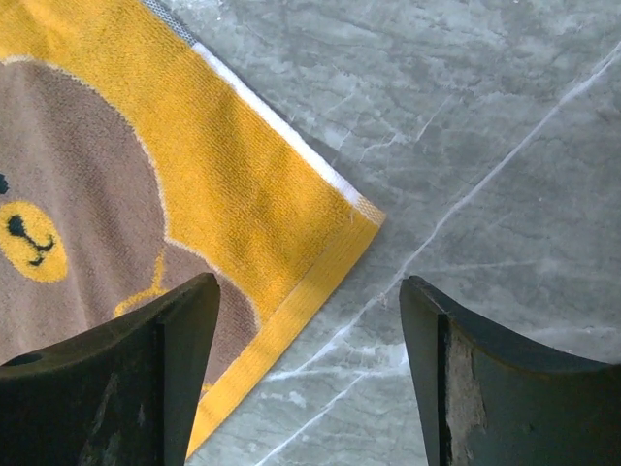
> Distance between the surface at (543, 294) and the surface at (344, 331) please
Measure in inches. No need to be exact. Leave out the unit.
3
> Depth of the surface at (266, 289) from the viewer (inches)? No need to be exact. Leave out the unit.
7
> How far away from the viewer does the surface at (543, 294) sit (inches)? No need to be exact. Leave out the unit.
6
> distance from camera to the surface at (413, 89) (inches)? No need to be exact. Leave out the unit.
7
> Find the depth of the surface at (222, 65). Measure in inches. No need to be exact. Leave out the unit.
7
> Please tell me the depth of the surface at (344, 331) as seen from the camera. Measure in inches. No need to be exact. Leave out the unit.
7
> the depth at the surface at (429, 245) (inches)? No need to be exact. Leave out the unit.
7
